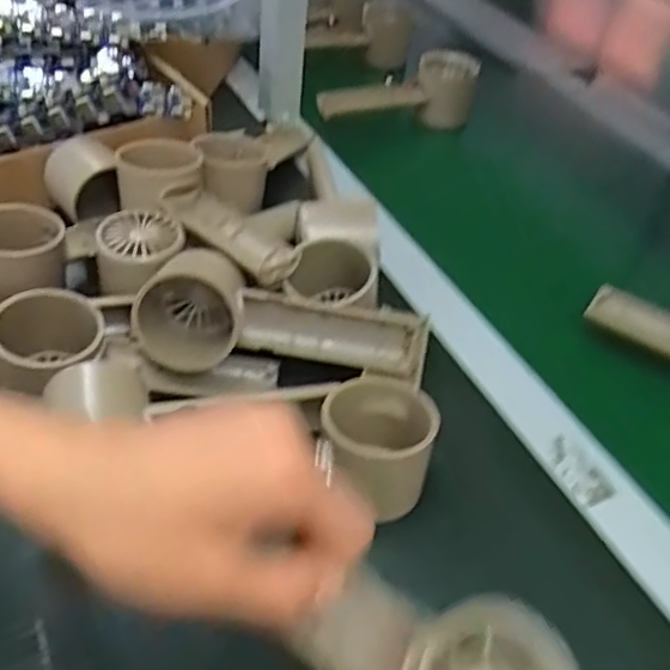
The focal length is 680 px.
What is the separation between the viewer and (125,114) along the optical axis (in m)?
0.508

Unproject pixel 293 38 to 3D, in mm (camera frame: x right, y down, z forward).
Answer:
(-36, -259, 591)

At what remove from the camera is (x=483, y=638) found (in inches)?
9.04

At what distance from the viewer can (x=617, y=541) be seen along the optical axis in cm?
37.5

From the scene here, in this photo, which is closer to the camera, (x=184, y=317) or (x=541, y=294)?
(x=184, y=317)

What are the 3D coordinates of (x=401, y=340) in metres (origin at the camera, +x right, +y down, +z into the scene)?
(0.040, 0.003, 0.405)

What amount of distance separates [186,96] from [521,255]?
36.9 cm

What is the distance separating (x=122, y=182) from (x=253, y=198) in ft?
0.317

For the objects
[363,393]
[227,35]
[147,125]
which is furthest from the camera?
[227,35]

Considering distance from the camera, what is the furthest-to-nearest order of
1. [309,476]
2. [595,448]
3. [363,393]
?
[595,448] → [363,393] → [309,476]

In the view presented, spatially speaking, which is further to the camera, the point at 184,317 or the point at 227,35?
the point at 227,35

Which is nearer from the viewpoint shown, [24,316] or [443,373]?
[24,316]

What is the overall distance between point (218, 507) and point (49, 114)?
40.1 cm

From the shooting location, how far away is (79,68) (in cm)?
53.4

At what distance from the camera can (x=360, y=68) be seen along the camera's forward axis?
777 mm

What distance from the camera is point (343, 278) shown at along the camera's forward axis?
43.9cm

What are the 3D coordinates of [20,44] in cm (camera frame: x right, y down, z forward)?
(-25.1, -23.2, 54.0)

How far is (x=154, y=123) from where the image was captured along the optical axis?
529 mm

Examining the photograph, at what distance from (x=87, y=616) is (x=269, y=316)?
20.2 cm

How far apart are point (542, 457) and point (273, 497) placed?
0.776 feet

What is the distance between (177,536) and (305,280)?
0.831 feet

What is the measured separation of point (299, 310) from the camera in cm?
39.4

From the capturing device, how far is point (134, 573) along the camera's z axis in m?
0.203
